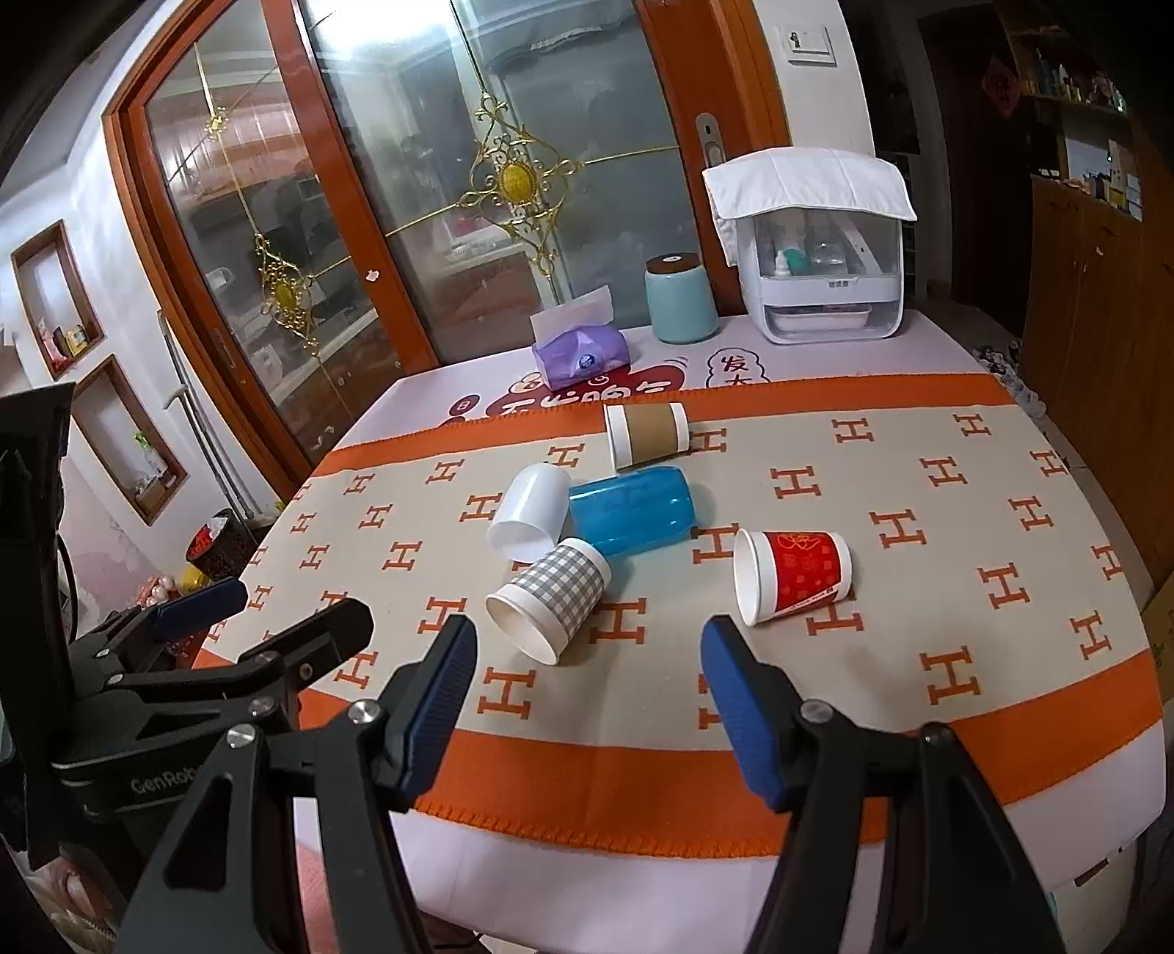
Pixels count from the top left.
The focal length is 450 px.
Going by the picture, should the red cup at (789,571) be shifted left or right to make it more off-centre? Right
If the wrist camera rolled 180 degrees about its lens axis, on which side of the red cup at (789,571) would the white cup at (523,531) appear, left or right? Right
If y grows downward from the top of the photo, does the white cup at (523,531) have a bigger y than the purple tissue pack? Yes
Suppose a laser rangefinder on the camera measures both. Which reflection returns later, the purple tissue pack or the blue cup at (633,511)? The purple tissue pack
